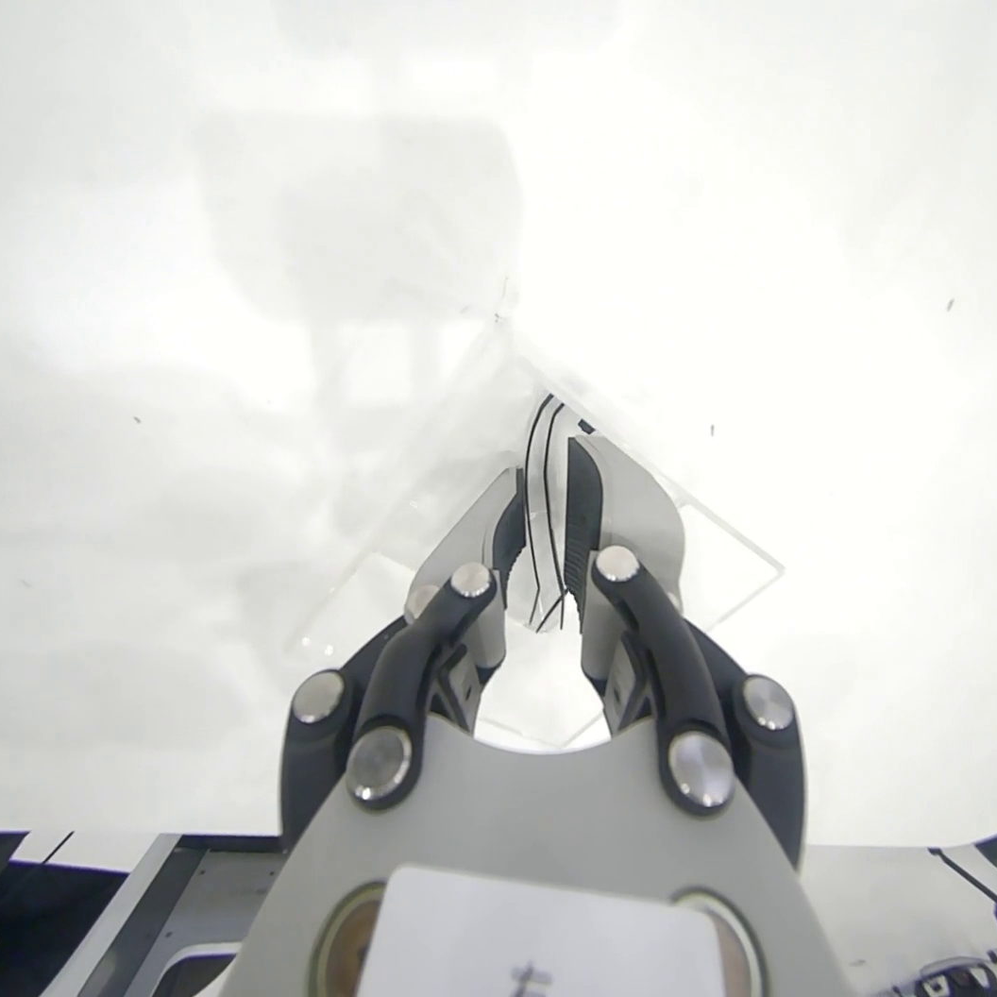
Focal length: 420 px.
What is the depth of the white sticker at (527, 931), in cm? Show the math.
Real size ≈ 3.6 cm
Edge pixels: (375, 931), (715, 931)
Size in pixels = 715 - 375 = 340 px
Depth = focal length * real size / size in pixels = 420 * 3.6 / 340 = 4.4 cm
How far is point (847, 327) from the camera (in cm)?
12.6
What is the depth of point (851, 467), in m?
0.151
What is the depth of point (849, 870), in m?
2.101
